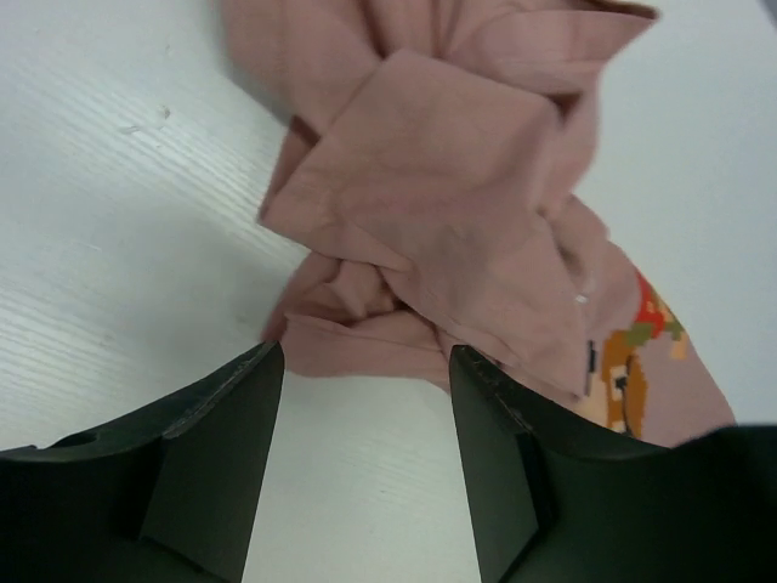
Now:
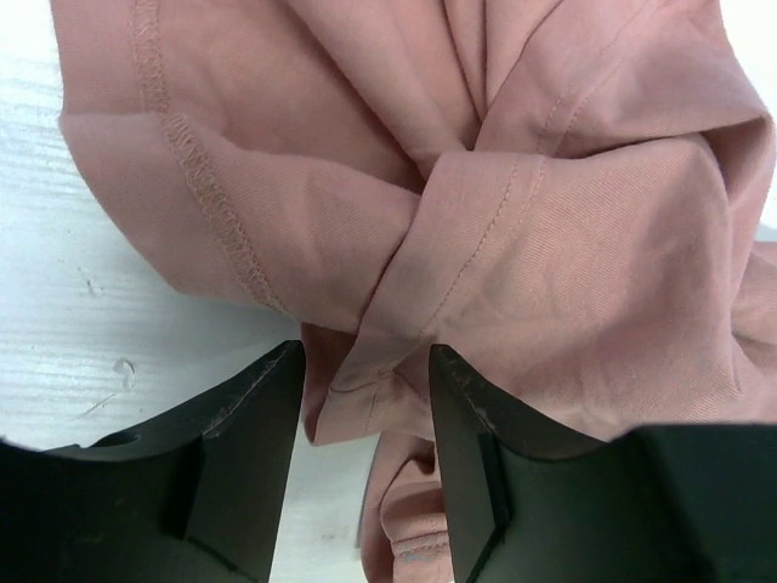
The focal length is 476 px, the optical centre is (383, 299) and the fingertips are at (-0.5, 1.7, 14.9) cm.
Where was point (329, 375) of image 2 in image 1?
[289, 171]
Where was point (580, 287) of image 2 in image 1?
[466, 156]
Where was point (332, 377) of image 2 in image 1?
[290, 173]
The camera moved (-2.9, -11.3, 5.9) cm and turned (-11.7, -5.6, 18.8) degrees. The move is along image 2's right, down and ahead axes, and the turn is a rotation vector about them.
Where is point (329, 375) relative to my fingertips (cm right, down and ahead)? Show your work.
Match in image 1: (289, 171)
Lens distortion: small
With the camera's turn undone = (289, 171) rotated by (11.7, 5.6, -18.8) degrees = (277, 97)
Disparity in y = 97 − 375 = -278 px
Pixels from centre = 97 − 299 = -202 px
Depth = (focal length × move down − pixels from centre × move ahead) ÷ disparity = (476 × (-11.3) − (-202) × 5.9) ÷ (-278) = (-5378.8 − (-1191.8)) ÷ (-278) = -4187 ÷ (-278) = 15.1 cm
Right of the camera = (x − centre x) × depth ÷ focal length = (329 − 383) × 15.1 ÷ 476 = -1.7 cm
Down from the camera = (y − centre y) × depth ÷ focal length = (375 − 299) × 15.1 ÷ 476 = 2.4 cm
From the fingertips = (right, down, depth) − fingertips = (-1.7, 2.4, 15.1) − (-0.5, 1.7, 14.9) = (-1.2, 0.7, 0.2) cm
Between the fingers? yes
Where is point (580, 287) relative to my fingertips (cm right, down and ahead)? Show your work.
Match in image 1: (466, 156)
Lens distortion: small
With the camera's turn undone = (466, 156) rotated by (11.7, 5.6, -18.8) degrees = (451, 9)
Disparity in y = 9 − 287 = -278 px
Pixels from centre = 9 − 299 = -290 px
Depth = (focal length × move down − pixels from centre × move ahead) ÷ disparity = (476 × (-11.3) − (-290) × 5.9) ÷ (-278) = (-5378.8 − (-1711)) ÷ (-278) = -3667.8 ÷ (-278) = 13.2 cm
Right of the camera = (x − centre x) × depth ÷ focal length = (580 − 383) × 13.2 ÷ 476 = 5.5 cm
Down from the camera = (y − centre y) × depth ÷ focal length = (287 − 299) × 13.2 ÷ 476 = -0.3 cm
From the fingertips = (right, down, depth) − fingertips = (5.5, -0.3, 13.2) − (-0.5, 1.7, 14.9) = (6.0, -2.0, -1.7) cm
Between the fingers? no
